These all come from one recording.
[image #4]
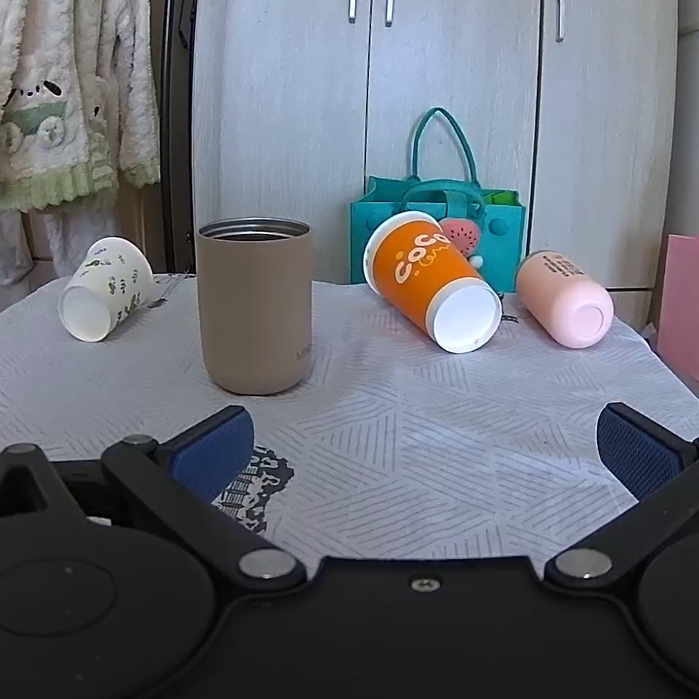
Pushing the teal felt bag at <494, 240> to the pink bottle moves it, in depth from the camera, closer
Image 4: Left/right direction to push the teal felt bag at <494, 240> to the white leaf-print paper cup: left.
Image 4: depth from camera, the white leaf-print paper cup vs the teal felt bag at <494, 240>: closer
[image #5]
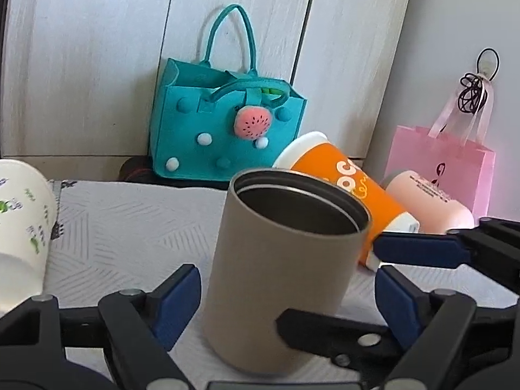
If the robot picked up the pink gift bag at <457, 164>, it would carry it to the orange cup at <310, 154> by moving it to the left in the frame.
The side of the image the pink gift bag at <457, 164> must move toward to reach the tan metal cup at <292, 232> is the left.
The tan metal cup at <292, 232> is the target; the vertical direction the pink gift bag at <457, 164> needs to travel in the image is down.
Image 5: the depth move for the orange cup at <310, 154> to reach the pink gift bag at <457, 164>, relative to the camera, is farther
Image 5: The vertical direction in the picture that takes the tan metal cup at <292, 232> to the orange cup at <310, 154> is up.
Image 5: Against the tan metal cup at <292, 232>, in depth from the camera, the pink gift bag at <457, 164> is farther.
